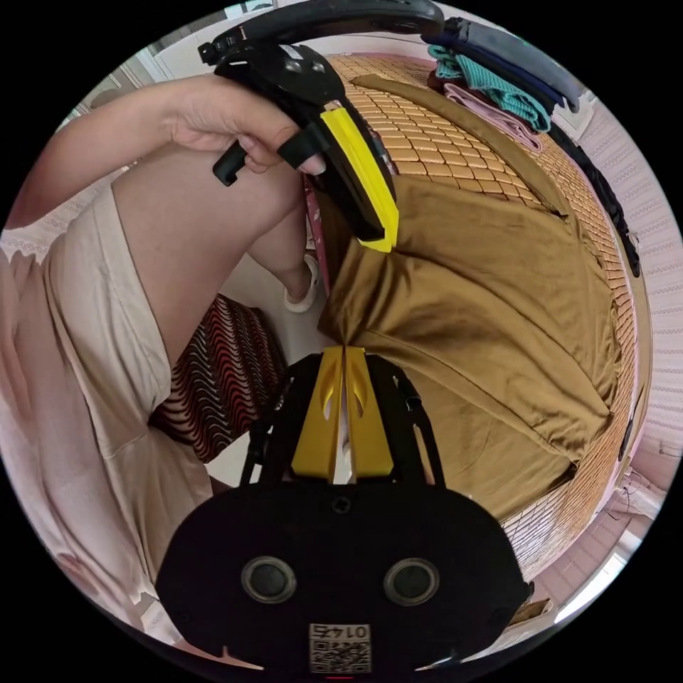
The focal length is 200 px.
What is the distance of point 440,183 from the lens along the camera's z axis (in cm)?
22.7

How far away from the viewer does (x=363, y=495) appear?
45 millimetres

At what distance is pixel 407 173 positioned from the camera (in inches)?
9.07
